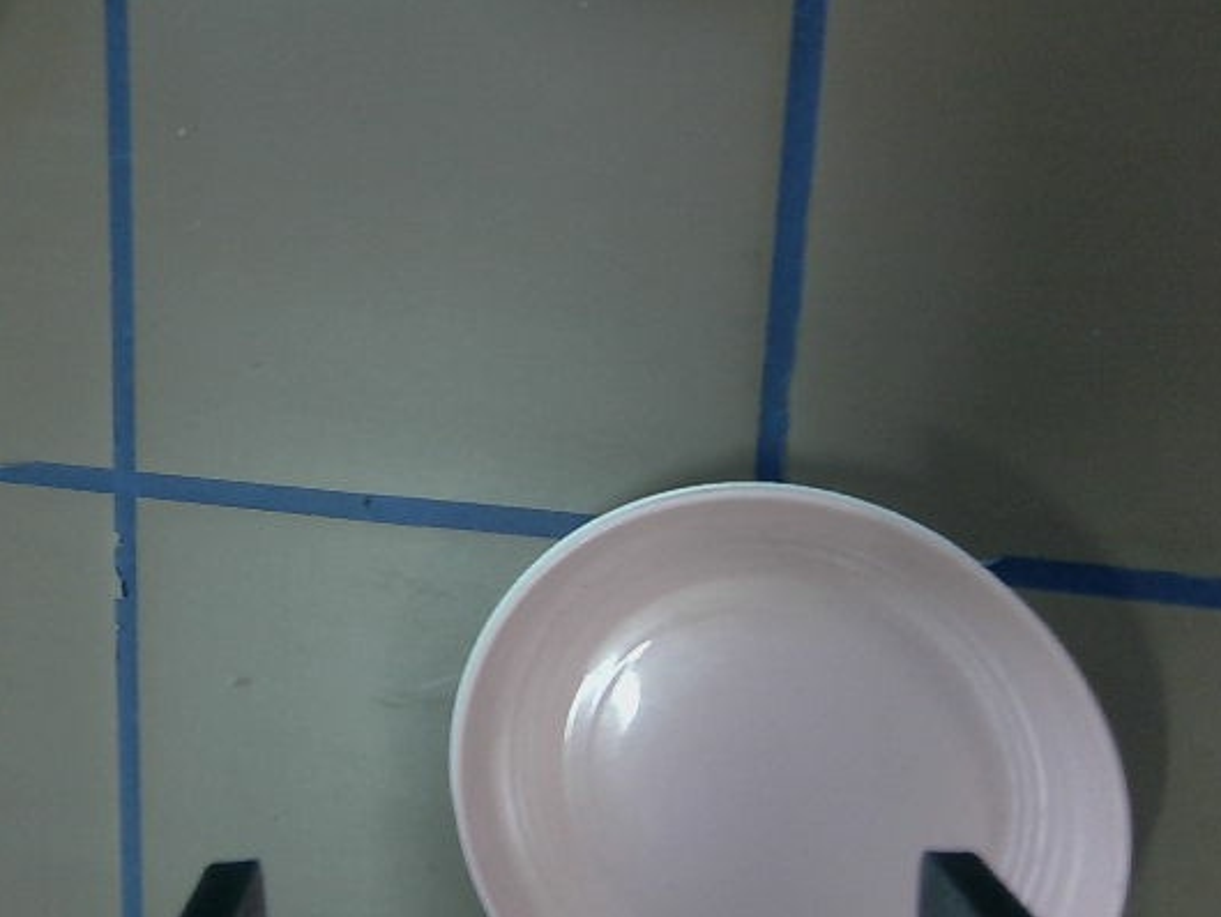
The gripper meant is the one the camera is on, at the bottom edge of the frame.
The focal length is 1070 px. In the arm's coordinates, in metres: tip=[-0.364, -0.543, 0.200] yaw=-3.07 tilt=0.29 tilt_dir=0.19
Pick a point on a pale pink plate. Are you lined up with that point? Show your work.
Pale pink plate: pixel (742, 699)
Going straight down, the gripper lands at: (710, 589)
Offset right in the picture ≈ 0.011 m
Offset up in the picture ≈ -0.037 m
Picture right, in the arm's axes = (cos(yaw), sin(yaw)) = (cos(-3.07), sin(-3.07)) = (-0.997, -0.072)
Picture up, in the arm's axes = (-sin(yaw), cos(yaw)) = (0.072, -0.997)
Move = offset right × picture right + offset up × picture up = 0.011 × (-0.997, -0.072) + (-0.037) × (0.072, -0.997) = (-0.014, 0.036) m
Goal = tip + move = (-0.364, -0.543) + (-0.014, 0.036) = (-0.378, -0.507) m
Length of the move = √((-0.014)² + 0.036²) = 0.039 m
Lined up (within 0.02 m)? 0.039 ≥ 0.02, so no
